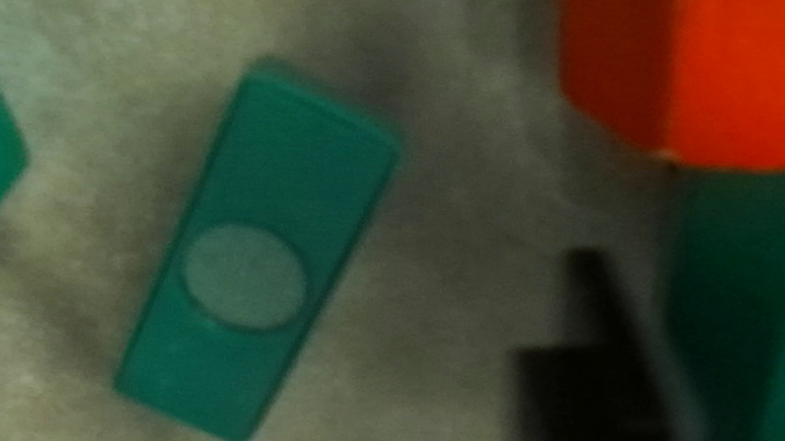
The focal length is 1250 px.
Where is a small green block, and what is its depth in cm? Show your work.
Location: (304, 157)
Endpoints: (183, 219), (330, 293)
Span in the image = √((330 − 183)² + (293 − 219)²) = 165 px
True span ≈ 1.9 cm
Distance = focal length × true span / span in the image = 1250 × 1.9 / 165 = 14.4 cm
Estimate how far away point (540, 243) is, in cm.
17.2
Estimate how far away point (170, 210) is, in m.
0.177
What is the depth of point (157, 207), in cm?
17.7
